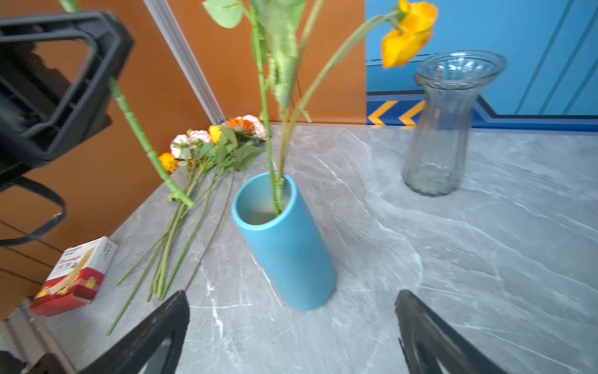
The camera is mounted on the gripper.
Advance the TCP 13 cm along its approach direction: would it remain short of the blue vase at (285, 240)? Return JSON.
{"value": false}
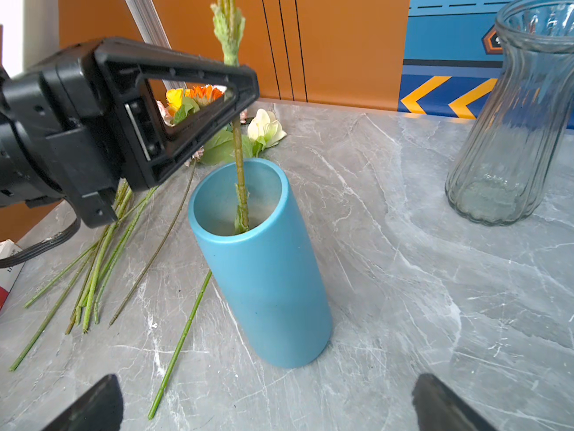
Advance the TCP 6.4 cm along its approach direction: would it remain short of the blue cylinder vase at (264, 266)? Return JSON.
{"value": true}
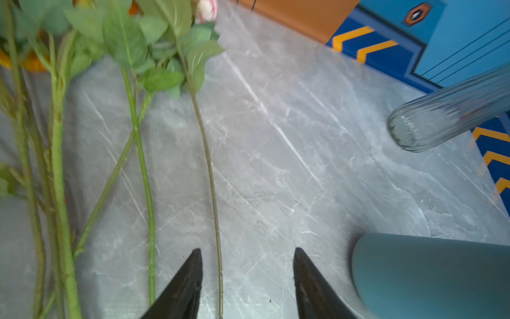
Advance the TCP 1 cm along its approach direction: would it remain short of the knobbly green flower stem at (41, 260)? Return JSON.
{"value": true}
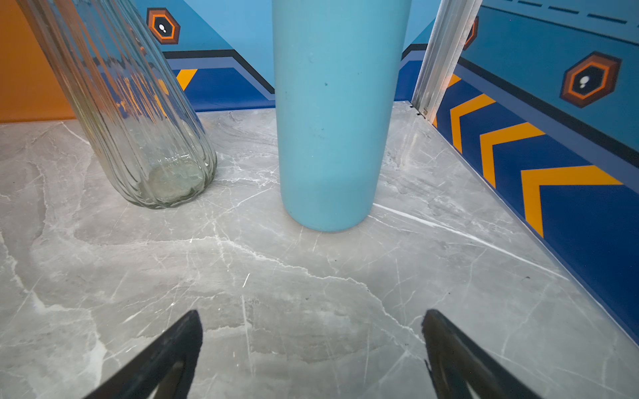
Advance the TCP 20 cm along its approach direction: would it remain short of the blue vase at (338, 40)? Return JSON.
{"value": false}
